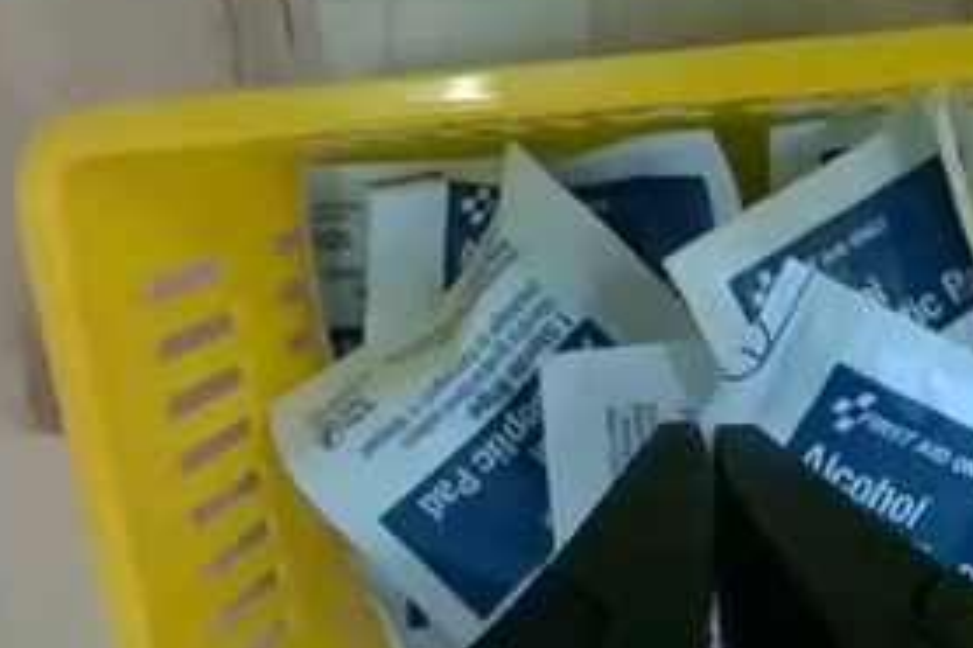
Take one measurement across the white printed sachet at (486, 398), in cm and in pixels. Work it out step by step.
Physical span: about 5.0 cm
Opposite edges: (353, 544), (625, 247)
Span in pixels = sqrt((625 - 353)^2 + (544 - 247)^2) = 403 px
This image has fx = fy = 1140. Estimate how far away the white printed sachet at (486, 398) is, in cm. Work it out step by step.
Depth = focal length * physical span / span in pixels = 1140 * 5.0 / 403 = 14.1 cm
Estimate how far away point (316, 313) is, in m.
0.155
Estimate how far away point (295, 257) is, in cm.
15.3
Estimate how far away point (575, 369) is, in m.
0.130
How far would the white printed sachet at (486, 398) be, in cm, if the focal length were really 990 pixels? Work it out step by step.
Depth = focal length * physical span / span in pixels = 990 * 5.0 / 403 = 12.3 cm
